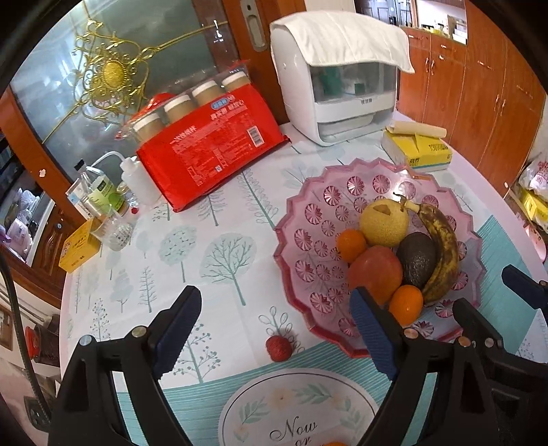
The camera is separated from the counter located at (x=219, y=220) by 374 millimeters.
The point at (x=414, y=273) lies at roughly 202 millimeters from the camera.
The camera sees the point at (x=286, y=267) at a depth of 222 millimeters.
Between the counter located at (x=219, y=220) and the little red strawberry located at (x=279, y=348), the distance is 247 millimeters.
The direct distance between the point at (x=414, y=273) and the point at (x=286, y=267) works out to 153 millimeters.
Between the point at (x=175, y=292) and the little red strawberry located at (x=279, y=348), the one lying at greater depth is the point at (x=175, y=292).
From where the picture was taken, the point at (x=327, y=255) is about 273 millimeters away.
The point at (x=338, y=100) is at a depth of 331 millimeters.
